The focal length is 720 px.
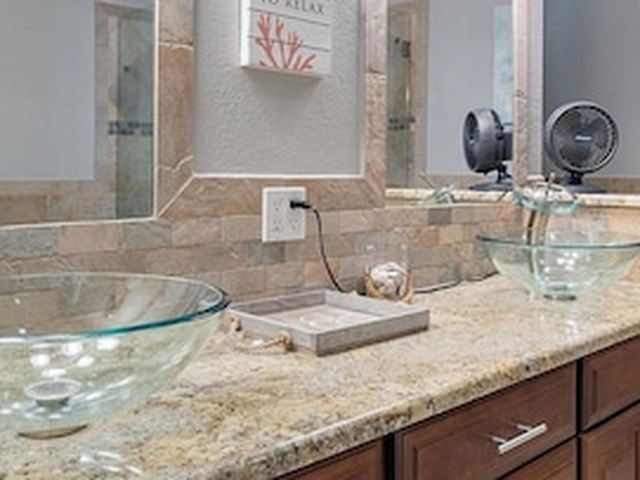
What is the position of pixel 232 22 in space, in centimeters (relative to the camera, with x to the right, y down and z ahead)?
(-18, -47, 152)

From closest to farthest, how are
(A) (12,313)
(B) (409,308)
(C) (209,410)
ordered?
(C) (209,410) → (A) (12,313) → (B) (409,308)

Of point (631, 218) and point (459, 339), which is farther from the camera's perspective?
point (631, 218)

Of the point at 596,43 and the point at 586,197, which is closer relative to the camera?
the point at 586,197

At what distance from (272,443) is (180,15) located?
0.90 meters

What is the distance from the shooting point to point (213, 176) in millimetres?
1522

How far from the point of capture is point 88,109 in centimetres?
135

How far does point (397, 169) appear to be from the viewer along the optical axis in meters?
1.92

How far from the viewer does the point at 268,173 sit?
1624mm

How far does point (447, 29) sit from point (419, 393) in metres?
1.32

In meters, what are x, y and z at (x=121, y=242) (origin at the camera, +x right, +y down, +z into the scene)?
(-0.36, 0.00, 1.37)

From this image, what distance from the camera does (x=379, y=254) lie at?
1.85 m

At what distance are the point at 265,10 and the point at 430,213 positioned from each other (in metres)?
0.75

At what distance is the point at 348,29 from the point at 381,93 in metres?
0.19

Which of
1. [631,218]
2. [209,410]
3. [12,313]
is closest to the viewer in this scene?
[209,410]

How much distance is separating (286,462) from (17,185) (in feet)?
2.36

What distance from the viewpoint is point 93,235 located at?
133 cm

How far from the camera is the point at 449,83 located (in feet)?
6.84

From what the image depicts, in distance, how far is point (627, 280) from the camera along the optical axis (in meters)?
2.00

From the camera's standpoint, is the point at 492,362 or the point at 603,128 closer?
the point at 492,362

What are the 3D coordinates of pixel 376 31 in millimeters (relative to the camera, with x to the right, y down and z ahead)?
(148, -540, 1815)

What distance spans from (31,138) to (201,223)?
0.36m

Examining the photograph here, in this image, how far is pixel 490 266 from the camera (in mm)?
2171
